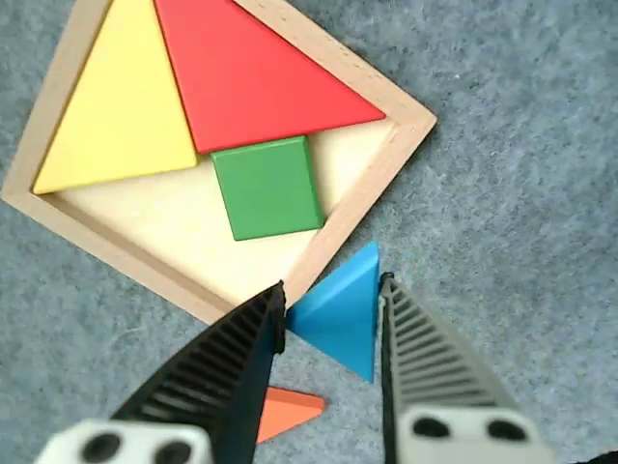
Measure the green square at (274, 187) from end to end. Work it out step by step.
Physical span ≈ 3.5 cm
Endpoints: (223, 199), (313, 179)
Apparent span = √((313 - 223)² + (199 - 179)²) = 92 px
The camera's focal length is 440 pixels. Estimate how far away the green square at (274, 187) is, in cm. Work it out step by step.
Depth = focal length × physical span / apparent span = 440 × 3.5 / 92 = 16.7 cm
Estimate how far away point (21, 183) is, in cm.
16.9
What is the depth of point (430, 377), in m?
0.087
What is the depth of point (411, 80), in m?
0.152
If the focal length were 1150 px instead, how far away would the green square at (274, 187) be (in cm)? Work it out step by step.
Depth = focal length × physical span / apparent span = 1150 × 3.5 / 92 = 43.8 cm
